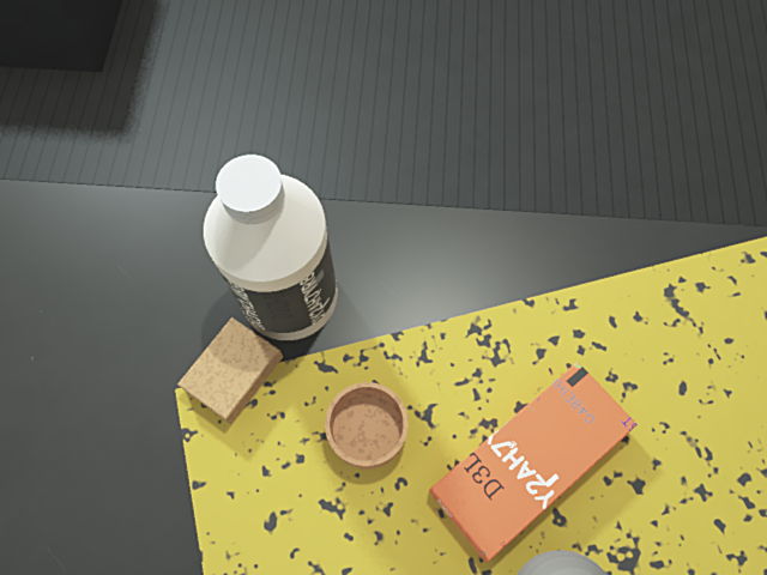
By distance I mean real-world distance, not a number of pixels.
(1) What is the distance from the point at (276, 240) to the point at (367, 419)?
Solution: 13.8 centimetres
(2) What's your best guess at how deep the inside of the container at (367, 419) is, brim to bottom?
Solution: 1.9 centimetres
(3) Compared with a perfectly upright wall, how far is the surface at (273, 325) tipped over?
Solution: 0 degrees
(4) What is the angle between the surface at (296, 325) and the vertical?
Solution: 0 degrees
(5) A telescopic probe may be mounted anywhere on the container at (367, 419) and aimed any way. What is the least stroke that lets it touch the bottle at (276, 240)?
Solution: 4.7 centimetres
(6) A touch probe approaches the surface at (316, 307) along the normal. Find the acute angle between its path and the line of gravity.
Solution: 90 degrees
